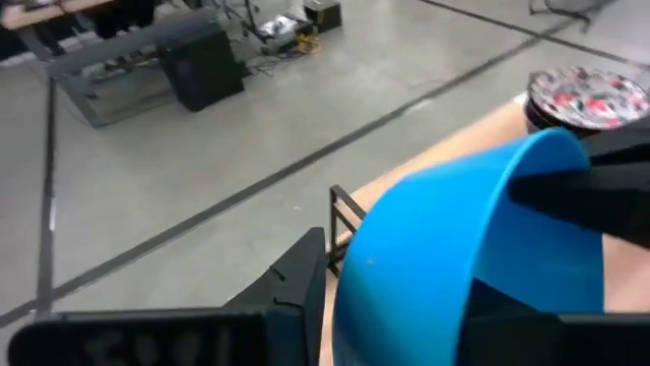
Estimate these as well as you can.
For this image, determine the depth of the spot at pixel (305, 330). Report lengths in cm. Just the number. 6.5
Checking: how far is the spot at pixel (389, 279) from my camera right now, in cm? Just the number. 7.2
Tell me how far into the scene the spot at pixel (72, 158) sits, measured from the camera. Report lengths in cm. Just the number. 235.4
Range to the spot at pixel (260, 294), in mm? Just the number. 64
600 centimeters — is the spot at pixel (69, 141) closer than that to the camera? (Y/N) Y
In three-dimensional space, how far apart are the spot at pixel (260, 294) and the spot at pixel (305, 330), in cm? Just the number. 1.1
